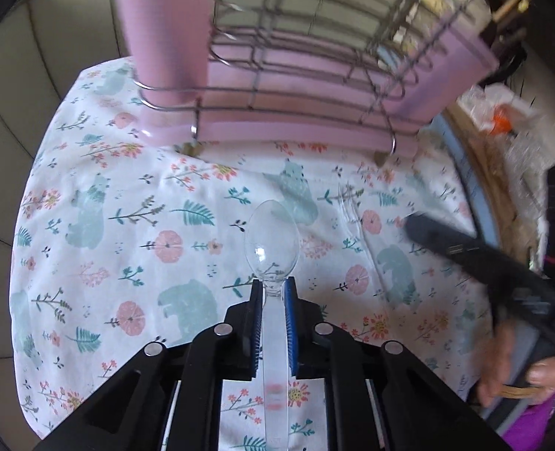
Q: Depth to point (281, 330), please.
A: Around 13.5cm.
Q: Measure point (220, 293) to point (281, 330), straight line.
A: Around 4.6cm.
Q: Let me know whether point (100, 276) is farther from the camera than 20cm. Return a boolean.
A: False
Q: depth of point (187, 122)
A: Around 14.2cm.
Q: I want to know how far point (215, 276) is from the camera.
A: Around 14.4cm.
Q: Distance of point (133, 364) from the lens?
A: Around 5.3cm.
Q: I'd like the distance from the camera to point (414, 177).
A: Around 22.7cm.
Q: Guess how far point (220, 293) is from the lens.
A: Around 14.1cm.
